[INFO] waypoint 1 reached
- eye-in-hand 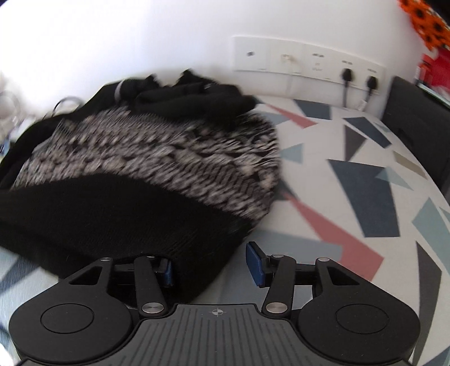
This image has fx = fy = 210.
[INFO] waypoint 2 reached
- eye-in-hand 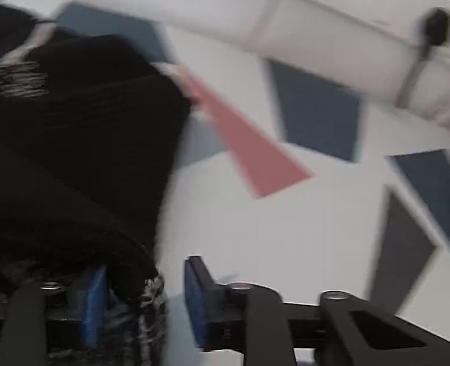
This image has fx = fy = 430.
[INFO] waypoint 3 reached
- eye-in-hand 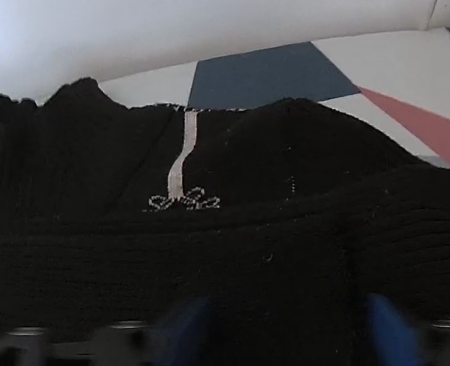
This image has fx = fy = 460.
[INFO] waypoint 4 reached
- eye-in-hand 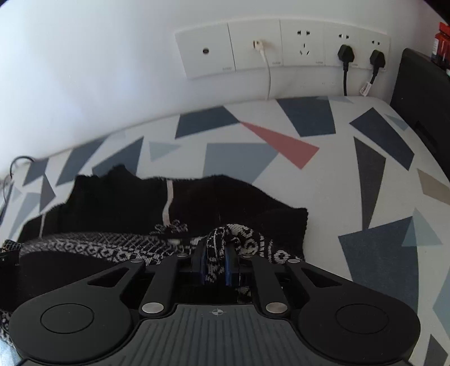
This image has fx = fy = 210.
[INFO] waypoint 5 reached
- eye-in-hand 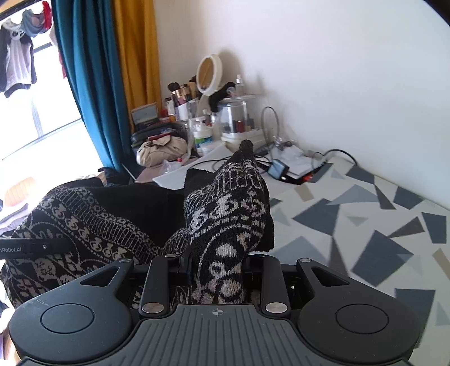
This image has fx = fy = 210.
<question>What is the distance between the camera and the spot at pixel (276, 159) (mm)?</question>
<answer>757 millimetres.</answer>
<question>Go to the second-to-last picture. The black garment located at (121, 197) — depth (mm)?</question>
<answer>254 millimetres.</answer>
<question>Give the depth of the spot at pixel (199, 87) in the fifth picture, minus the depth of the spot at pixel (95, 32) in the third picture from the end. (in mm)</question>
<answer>683 millimetres.</answer>
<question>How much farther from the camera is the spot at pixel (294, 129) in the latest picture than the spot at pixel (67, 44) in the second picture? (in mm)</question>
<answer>509 millimetres.</answer>
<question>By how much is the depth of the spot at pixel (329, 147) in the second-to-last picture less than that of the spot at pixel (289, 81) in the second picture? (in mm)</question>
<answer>112 millimetres.</answer>
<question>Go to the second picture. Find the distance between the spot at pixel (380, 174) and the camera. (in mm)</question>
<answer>327 millimetres.</answer>
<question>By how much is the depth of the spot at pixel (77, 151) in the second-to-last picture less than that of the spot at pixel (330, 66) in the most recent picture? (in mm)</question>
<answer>130 millimetres.</answer>
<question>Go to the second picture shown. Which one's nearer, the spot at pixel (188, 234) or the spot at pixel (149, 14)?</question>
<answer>The spot at pixel (188, 234).</answer>
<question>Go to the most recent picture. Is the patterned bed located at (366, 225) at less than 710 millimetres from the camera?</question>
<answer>Yes.</answer>
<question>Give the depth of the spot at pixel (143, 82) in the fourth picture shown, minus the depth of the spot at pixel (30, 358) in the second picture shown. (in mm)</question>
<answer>271 millimetres.</answer>
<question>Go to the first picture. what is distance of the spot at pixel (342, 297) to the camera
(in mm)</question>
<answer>55 millimetres.</answer>
